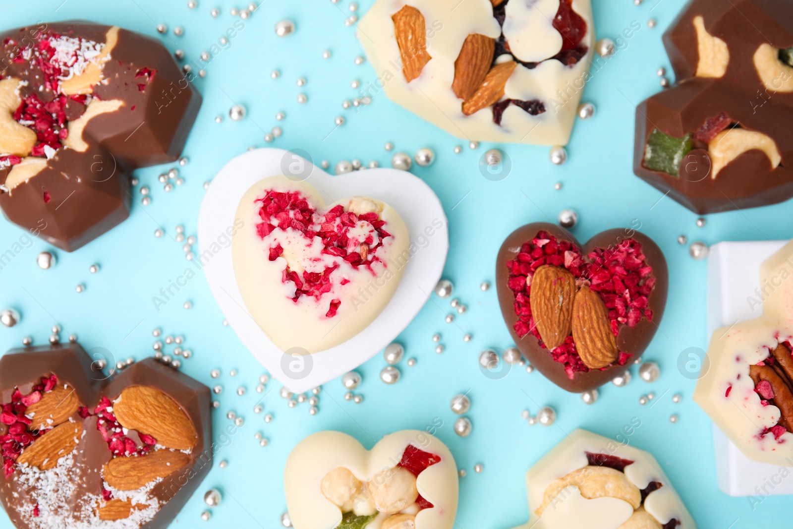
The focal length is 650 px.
Query: In three-dimensional space, how far apart are the cashew nut at (594, 486) and point (6, 181)? In cm, please.
Result: 25 centimeters
Query: Guess how far point (311, 281) is from the lens. In cm, please.
Result: 23 centimeters
Query: Would the cashew nut at (594, 486) be more than 10 centimeters from the camera in this shot?
Result: yes
Query: Say the depth of the candied green fruit piece at (666, 151). In cm, please.
Result: 25 centimeters
Query: If you stretched a string from point (311, 281) straight to the candied green fruit piece at (666, 151), how long would it be? In cm, please.
Result: 14 centimeters
Query: Kindly provide the distance between point (192, 50) and point (421, 289). In cm, please.
Result: 14 centimeters
Query: Distance of point (6, 181) from camera < 60 centimeters?
Result: yes
